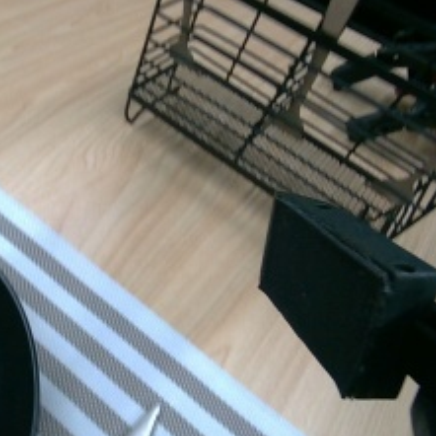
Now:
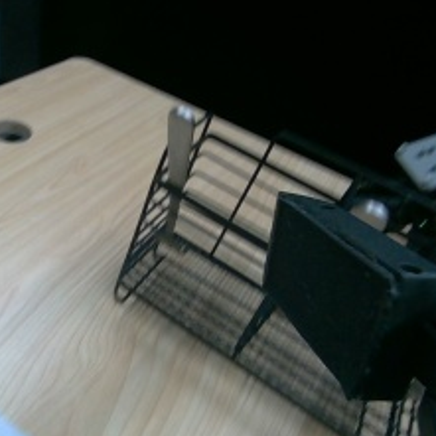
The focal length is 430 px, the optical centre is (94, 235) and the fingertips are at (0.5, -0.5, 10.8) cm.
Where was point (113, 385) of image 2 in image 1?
[115, 185]
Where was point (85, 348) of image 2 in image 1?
[92, 153]
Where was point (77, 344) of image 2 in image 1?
[85, 149]
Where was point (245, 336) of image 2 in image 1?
[245, 144]
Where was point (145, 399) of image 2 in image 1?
[144, 199]
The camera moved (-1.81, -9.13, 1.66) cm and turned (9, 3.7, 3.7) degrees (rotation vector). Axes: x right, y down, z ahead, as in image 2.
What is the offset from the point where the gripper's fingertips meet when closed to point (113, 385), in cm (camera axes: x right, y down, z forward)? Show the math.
Same point in image 1: (115, 185)
Lens distortion: small
Corrected for the turn = (115, 185) rotated by (-9, -3.7, -3.7) degrees = (86, 252)
Shift in y = 252 - 385 = -133 px
Pixels from centre = 252 - 235 = 17 px
Depth = (focal length × move down - pixels from centre × move ahead) / shift = (430 × (-9.13) - 17 × 1.66) / (-133) = (-3925.9 - 28.22) / (-133) = -3954.12 / (-133) = 29.7 cm
Right of the camera = (x - centre x) × depth / focal length = (113 - 94) × 29.7 / 430 = 1.3 cm
Down from the camera = (y - centre y) × depth / focal length = (385 - 235) × 29.7 / 430 = 10.4 cm
Offset = (right, down, depth) - fingertips = (1.3, 10.4, 29.7) - (0.5, -0.5, 10.8) = (0.8, 10.9, 18.9) cm
Between the fingers? no
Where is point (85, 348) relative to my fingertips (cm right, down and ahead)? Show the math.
Same point in image 1: (92, 153)
Lens distortion: small
Corrected for the turn = (92, 153) rotated by (-9, -3.7, -3.7) degrees = (61, 223)
Shift in y = 223 - 348 = -125 px
Pixels from centre = 223 - 235 = -12 px
Depth = (focal length × move down - pixels from centre × move ahead) / shift = (430 × (-9.13) - (-12) × 1.66) / (-125) = (-3925.9 - (-19.92)) / (-125) = -3905.98 / (-125) = 31.2 cm
Right of the camera = (x - centre x) × depth / focal length = (85 - 94) × 31.2 / 430 = -0.7 cm
Down from the camera = (y - centre y) × depth / focal length = (348 - 235) × 31.2 / 430 = 8.2 cm
Offset = (right, down, depth) - fingertips = (-0.7, 8.2, 31.2) - (0.5, -0.5, 10.8) = (-1.2, 8.7, 20.4) cm
Between the fingers? no
